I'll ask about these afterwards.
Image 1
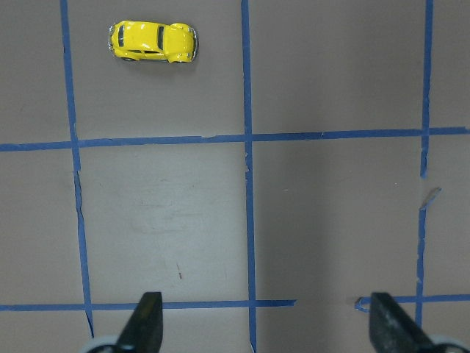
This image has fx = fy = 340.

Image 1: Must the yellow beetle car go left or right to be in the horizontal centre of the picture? right
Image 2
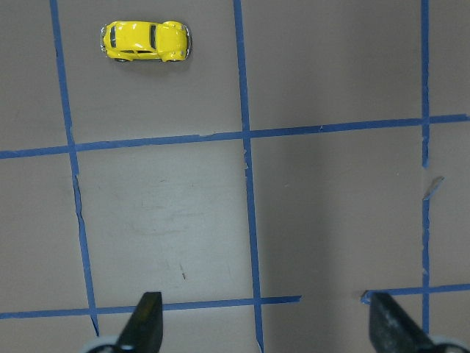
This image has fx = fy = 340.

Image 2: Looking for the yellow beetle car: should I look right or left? left
